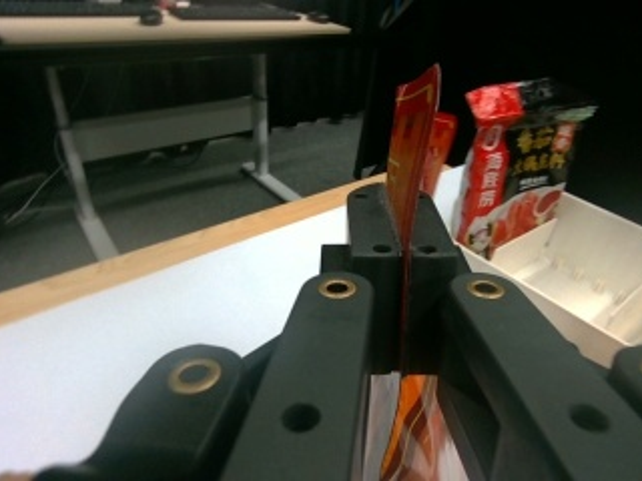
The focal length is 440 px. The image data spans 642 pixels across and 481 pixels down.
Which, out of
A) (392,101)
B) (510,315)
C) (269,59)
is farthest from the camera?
(269,59)

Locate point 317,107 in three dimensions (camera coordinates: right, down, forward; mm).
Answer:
(-12, -836, 2741)

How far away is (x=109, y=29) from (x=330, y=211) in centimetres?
97.3

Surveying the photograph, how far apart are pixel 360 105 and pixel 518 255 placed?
2576 millimetres

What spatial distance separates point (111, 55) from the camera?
3.618 feet

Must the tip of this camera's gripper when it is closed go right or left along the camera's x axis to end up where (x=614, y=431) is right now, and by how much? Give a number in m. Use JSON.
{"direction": "right", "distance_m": 0.018}

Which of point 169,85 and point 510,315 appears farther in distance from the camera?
point 169,85

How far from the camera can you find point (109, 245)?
1602mm

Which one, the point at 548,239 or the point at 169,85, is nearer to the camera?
the point at 548,239

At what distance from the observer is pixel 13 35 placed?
106.0 cm

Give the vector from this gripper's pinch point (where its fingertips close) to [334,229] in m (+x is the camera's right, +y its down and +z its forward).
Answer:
(0.004, -0.010, 0.459)

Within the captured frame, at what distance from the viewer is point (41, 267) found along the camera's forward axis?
153.7 centimetres

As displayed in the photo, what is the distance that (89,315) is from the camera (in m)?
0.417

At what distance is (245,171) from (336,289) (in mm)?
2150

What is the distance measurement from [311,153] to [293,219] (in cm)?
189.0

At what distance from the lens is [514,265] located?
19.13 inches

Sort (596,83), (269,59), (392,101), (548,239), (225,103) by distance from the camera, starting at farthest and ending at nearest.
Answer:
1. (269,59)
2. (225,103)
3. (392,101)
4. (596,83)
5. (548,239)

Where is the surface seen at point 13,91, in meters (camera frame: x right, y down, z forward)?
(-1.158, -0.566, 1.738)

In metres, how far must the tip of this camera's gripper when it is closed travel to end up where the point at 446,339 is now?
0.037

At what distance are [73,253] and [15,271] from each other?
17.3 cm

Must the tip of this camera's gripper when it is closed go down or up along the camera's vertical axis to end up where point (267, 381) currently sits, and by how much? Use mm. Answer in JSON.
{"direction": "down", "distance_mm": 23}

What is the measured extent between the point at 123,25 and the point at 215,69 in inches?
38.74

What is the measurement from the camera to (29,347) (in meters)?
0.383

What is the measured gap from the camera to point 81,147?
1649 millimetres

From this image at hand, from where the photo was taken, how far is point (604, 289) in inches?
18.34

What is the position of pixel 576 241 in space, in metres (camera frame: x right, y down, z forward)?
(0.297, 0.001, 0.481)

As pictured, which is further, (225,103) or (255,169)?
(255,169)
